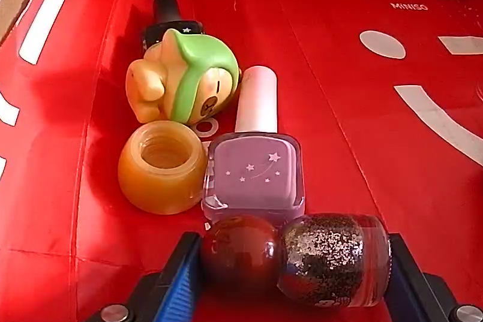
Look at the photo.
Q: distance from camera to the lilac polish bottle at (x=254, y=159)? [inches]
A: 5.0 in
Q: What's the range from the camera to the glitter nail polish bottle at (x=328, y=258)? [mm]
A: 99 mm
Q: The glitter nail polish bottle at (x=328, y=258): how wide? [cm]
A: 3.1 cm
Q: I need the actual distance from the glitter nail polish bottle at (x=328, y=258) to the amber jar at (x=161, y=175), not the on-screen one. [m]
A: 0.064 m
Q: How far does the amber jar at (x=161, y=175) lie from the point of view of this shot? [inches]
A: 4.8 in
